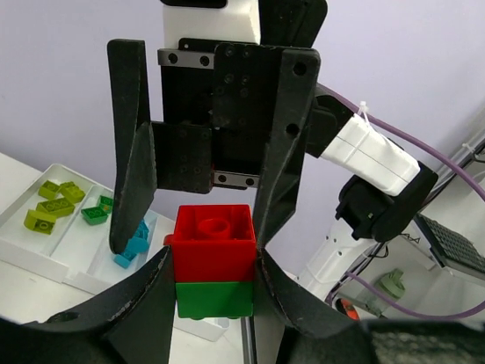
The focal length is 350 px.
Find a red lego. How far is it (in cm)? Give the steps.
Location: (211, 241)
Edges: (170, 243), (255, 243)
Size in the image = 255 - 170 = 85 px
Actual size ≈ 3.2 cm
Distance from the camera = focal length · actual size / size in the image = 350 · 3.2 / 85 = 13.2 cm
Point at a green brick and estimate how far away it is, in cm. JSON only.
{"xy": [201, 300], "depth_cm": 14.1}
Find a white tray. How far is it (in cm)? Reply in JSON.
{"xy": [73, 256], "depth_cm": 61.7}
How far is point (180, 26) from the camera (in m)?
0.203
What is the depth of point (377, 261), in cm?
107.7
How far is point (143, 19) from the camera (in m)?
0.649
